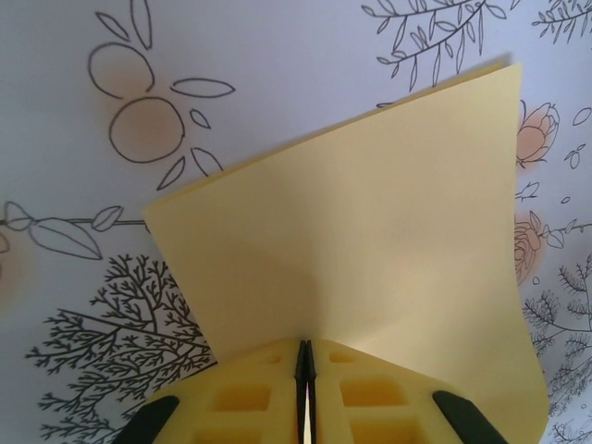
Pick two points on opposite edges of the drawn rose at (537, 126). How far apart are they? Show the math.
Actual size ~ 1.6 cm
Edges: (534, 162), (540, 106)
Size in pixels = sqrt((540 - 534)**2 + (162 - 106)**2) = 56 px
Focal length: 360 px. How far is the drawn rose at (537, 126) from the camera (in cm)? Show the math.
Depth = focal length * actual size / size in pixels = 360 * 1.6 / 56 = 10.3 cm
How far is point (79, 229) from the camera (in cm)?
6.4
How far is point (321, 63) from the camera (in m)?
0.073
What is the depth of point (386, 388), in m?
0.069
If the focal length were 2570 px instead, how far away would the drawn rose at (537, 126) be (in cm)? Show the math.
Depth = focal length * actual size / size in pixels = 2570 * 1.6 / 56 = 73.4 cm
